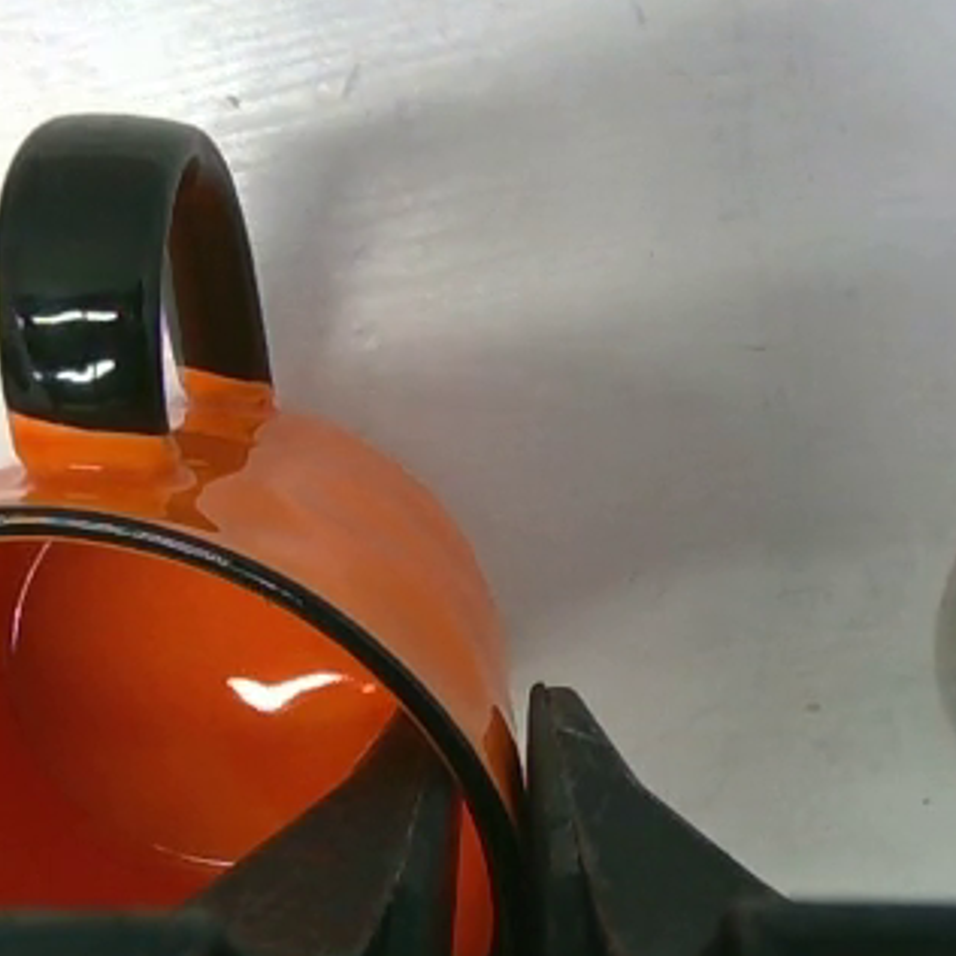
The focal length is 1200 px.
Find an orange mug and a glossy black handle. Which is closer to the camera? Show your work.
Orange mug: at (77, 679), depth: about 18.2 cm
Glossy black handle: at (116, 204), depth: about 10.3 cm
Comparison: 10.3 < 18.2
Answer: glossy black handle
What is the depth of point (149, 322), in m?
0.104
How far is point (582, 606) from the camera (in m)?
0.194
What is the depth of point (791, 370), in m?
0.183
